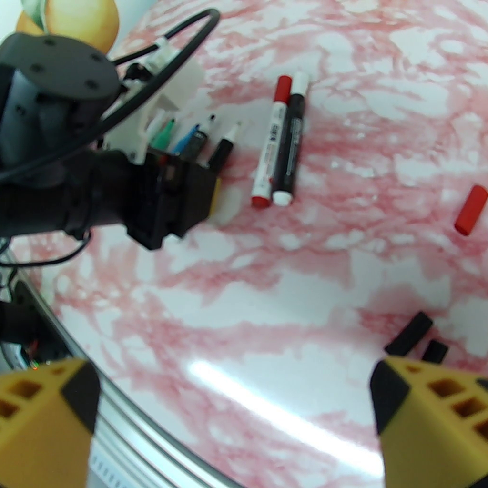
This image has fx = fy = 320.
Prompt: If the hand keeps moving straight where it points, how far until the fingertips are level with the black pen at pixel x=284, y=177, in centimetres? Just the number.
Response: 19.2

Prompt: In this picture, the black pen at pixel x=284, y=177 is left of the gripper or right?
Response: right

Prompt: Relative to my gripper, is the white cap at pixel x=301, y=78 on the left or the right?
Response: right

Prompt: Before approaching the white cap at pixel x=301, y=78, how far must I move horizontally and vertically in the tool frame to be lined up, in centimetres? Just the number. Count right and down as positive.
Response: [6.5, -8.7]

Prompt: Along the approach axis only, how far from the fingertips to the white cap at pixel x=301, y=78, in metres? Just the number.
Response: 0.270

